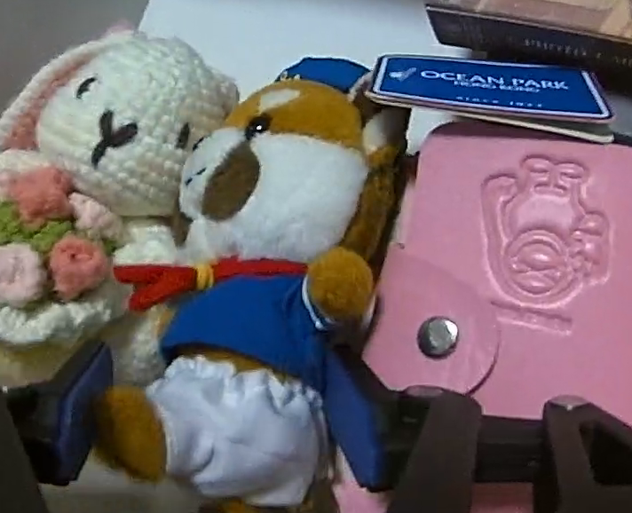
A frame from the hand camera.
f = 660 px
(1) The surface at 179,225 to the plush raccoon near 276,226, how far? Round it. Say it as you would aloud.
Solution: Four centimetres
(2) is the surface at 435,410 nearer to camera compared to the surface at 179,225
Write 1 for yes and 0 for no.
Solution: 1
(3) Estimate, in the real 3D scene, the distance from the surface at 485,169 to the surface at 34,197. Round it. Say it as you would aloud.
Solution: Twelve centimetres
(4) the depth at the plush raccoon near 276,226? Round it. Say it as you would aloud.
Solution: Sixteen centimetres
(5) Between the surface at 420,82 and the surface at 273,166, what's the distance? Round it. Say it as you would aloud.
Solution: Four centimetres
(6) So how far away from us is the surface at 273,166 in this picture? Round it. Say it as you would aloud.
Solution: Sixteen centimetres
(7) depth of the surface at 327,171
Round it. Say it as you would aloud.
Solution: Sixteen centimetres
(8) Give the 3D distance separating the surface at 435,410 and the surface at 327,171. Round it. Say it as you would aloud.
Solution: Eight centimetres
